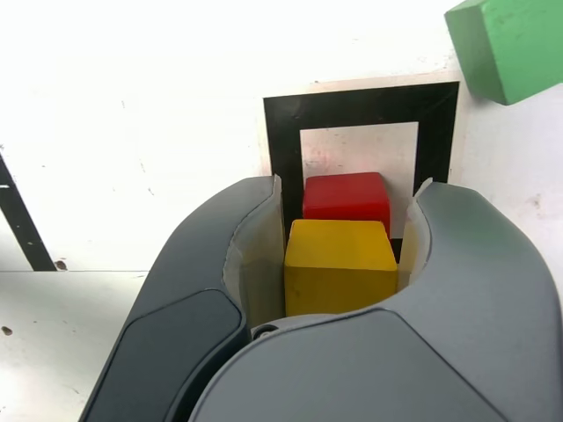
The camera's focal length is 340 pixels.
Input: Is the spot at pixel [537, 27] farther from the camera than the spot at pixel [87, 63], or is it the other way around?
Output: the spot at pixel [87, 63]
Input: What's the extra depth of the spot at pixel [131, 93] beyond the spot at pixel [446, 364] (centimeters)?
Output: 13.4 centimeters
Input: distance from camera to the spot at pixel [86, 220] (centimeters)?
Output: 22.9 centimeters
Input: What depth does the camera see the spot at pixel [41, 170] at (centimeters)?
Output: 21.6 centimeters
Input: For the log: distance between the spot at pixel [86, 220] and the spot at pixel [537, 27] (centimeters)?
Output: 25.5 centimeters
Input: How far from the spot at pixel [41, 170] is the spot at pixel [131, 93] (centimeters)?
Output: 8.4 centimeters
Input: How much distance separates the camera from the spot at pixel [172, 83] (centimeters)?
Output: 18.3 centimeters
